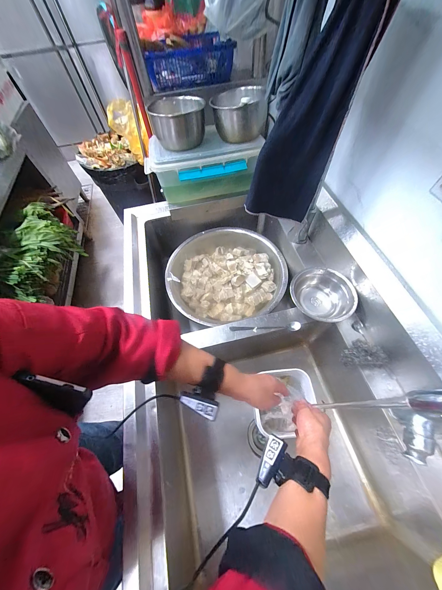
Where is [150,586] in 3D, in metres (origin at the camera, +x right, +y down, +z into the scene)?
(-0.127, 0.524, 0.377)

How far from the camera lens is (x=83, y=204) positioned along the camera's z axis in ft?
7.187

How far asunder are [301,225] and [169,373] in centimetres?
54.4

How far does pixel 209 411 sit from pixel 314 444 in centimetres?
17.6

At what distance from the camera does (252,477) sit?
1.981ft

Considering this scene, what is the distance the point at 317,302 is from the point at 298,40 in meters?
0.636

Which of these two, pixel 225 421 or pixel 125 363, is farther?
pixel 225 421

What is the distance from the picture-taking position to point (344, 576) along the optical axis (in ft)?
1.480

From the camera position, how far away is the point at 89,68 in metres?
1.780

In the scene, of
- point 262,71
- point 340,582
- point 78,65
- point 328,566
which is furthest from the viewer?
point 78,65

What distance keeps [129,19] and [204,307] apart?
2.688 feet

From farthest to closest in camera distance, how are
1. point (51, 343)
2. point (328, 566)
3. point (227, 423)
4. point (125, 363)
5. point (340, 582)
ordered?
point (227, 423) → point (328, 566) → point (340, 582) → point (125, 363) → point (51, 343)

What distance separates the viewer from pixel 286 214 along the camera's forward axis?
602 mm

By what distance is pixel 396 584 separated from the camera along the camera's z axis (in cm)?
39.4

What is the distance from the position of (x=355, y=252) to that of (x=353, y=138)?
0.942 feet

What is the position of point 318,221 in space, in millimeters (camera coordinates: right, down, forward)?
(327, -247, 703)

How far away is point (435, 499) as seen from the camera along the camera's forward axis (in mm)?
420

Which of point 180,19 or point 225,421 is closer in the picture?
point 225,421

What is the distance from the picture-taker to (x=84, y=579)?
18.2 centimetres

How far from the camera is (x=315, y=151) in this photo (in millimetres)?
460

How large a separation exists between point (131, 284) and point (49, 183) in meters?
1.084

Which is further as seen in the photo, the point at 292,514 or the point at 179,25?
the point at 179,25

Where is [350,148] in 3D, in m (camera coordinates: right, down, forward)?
(0.341, -0.383, 0.550)
